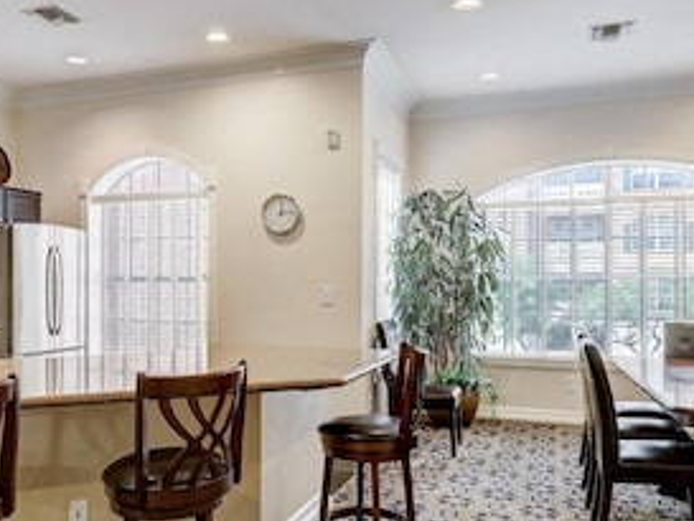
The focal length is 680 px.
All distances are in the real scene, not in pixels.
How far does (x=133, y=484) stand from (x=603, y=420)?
7.62ft

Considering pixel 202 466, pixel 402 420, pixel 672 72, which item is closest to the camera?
pixel 202 466

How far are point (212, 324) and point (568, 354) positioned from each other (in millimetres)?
3307

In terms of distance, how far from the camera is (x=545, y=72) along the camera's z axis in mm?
5957

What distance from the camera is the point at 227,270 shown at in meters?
5.37

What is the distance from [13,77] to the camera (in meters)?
5.59

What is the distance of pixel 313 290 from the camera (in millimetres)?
5158

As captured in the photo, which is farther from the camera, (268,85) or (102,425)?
(268,85)

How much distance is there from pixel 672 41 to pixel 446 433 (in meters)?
3.49

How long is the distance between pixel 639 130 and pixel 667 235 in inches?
37.5

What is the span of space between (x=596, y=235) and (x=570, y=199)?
0.39 meters

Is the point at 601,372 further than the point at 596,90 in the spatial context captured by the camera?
No

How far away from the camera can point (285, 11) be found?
4.39 m

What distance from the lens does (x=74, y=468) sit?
8.62 feet

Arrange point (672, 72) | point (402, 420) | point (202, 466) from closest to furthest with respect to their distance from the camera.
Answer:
point (202, 466)
point (402, 420)
point (672, 72)

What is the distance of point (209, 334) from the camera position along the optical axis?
5468mm

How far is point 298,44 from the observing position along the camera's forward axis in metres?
4.99

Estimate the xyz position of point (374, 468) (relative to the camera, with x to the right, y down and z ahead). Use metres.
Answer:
(0.10, 0.93, 3.04)

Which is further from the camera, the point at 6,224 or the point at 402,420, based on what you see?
the point at 6,224

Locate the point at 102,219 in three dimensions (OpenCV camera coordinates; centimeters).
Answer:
(-222, -36, 588)

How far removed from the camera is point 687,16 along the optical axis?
15.8 ft

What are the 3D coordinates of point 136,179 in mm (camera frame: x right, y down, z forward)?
(-1907, -721, 5872)

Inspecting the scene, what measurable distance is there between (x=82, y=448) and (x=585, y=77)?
520 centimetres
